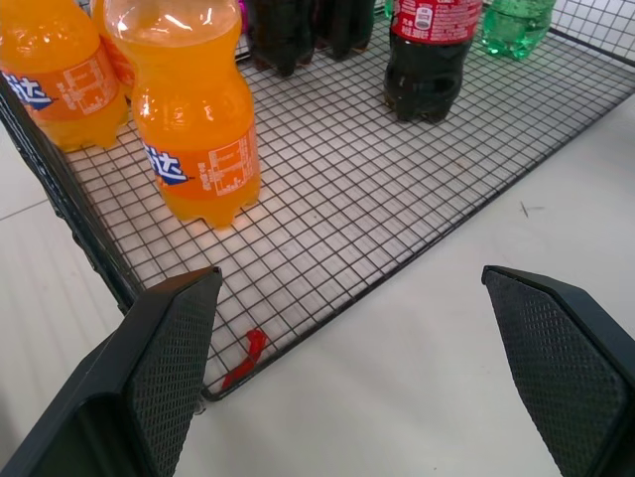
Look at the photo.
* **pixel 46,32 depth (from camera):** 22.1 centimeters
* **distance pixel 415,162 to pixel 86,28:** 23.1 centimeters
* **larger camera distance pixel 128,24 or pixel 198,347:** Pixel 128,24
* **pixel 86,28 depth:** 23.8 centimeters
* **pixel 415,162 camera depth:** 29.0 centimeters
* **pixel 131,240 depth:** 24.5 centimeters
